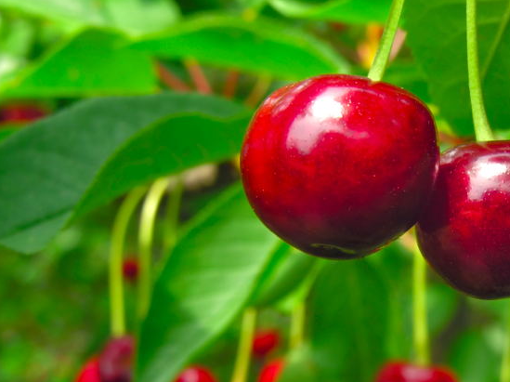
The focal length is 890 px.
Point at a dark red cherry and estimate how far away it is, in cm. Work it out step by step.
Pixel: (339, 164)
Opposite edges: (242, 181), (438, 148)
Apparent span = √((438 − 242)² + (181 − 148)²) = 199 px
True span ≈ 2.3 cm
Depth = focal length × true span / apparent span = 890 × 2.3 / 199 = 10.3 cm
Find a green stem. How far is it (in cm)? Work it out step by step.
Pixel: (118, 260)
Opposite edges: (112, 335), (131, 191)
Apparent span = √((131 − 112)² + (335 − 191)²) = 145 px
True span ≈ 3.6 cm
Depth = focal length × true span / apparent span = 890 × 3.6 / 145 = 22.1 cm
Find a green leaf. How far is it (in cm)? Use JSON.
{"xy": [201, 289], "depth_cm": 16.3}
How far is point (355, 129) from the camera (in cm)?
10.3
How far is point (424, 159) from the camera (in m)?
0.105
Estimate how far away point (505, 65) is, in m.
0.127
